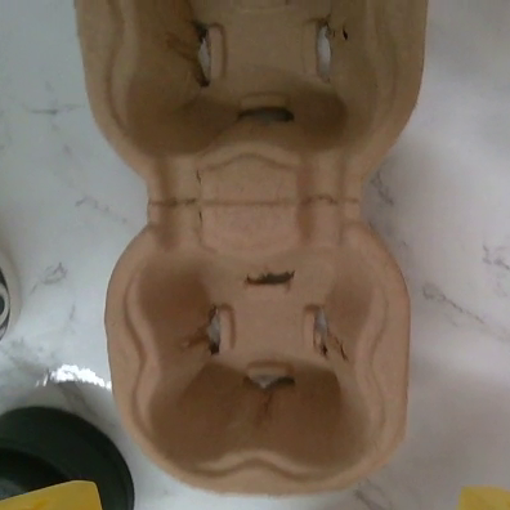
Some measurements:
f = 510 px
If the brown pulp cup carrier seen at x=259, y=303 tows the black lid seen at x=31, y=450 behind it, which way is the pair heading in the image, left or right?
Right.
Someone behind the camera has a finger on the black lid seen at x=31, y=450. Should I tell them to slide it right or left to reach the brown pulp cup carrier seen at x=259, y=303?
Right.
If the picture loses rows of pixels from its bottom, does the brown pulp cup carrier seen at x=259, y=303 outlast the black lid seen at x=31, y=450?
Yes.
